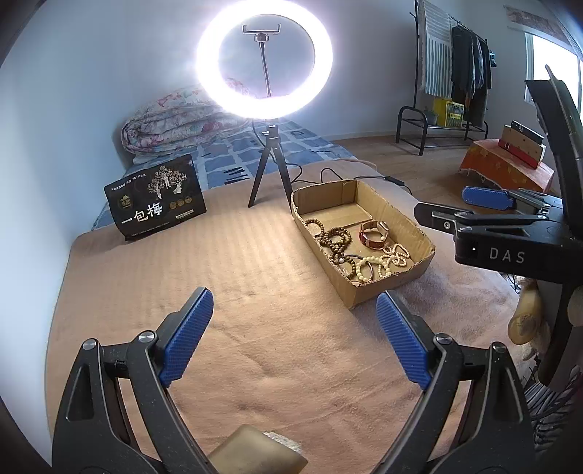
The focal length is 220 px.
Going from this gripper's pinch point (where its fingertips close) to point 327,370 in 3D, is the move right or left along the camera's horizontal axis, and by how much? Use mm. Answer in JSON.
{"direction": "right", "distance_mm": 45}

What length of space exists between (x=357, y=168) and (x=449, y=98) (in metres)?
1.88

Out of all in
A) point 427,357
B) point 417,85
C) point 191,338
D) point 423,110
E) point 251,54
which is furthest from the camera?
point 423,110

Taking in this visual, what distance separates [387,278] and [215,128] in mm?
1114

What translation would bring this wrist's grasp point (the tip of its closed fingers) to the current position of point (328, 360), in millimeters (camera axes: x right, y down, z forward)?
(47, 136, 125)

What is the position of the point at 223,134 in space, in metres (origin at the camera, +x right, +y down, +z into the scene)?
(-0.370, -0.512, 1.084)

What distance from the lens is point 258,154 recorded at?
0.85m

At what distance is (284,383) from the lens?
0.769ft

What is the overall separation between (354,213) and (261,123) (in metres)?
1.07

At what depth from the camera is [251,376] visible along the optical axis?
9.52 inches

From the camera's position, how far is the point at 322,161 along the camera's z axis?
2.355 ft

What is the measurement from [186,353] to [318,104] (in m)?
1.92

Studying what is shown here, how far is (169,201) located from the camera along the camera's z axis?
0.47m

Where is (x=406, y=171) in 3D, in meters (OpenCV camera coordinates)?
(0.784, -0.406, 1.378)

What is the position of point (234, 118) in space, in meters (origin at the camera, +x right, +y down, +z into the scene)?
(-0.311, -0.591, 1.055)

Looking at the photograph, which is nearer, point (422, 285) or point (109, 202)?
point (422, 285)

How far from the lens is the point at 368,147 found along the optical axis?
1.73 m

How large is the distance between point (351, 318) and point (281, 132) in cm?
103.5

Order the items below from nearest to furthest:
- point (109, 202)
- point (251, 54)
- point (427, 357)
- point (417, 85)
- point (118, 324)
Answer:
1. point (427, 357)
2. point (118, 324)
3. point (109, 202)
4. point (251, 54)
5. point (417, 85)

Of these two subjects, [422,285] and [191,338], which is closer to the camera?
[191,338]

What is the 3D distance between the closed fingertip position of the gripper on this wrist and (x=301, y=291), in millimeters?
223

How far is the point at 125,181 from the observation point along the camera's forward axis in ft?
1.31

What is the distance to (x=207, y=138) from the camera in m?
1.06

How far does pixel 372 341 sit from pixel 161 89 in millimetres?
1691

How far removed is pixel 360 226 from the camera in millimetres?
448

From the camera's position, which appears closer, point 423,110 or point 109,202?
point 109,202

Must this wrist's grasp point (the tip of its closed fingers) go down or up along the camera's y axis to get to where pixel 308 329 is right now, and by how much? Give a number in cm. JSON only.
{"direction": "down", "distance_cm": 10.4}
